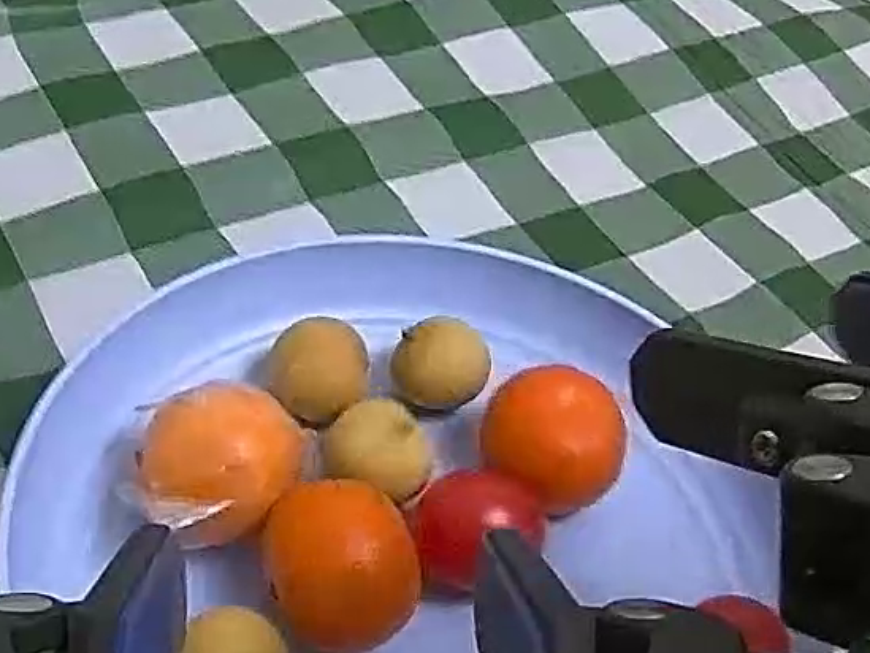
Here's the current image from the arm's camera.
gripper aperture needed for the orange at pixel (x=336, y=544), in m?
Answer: Close to 0.032 m.
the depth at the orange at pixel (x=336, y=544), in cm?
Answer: 24.6 cm from the camera.
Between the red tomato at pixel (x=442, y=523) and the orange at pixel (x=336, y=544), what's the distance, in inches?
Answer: Best guess: 1.2 in.
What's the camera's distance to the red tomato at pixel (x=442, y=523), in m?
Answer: Around 0.265 m.
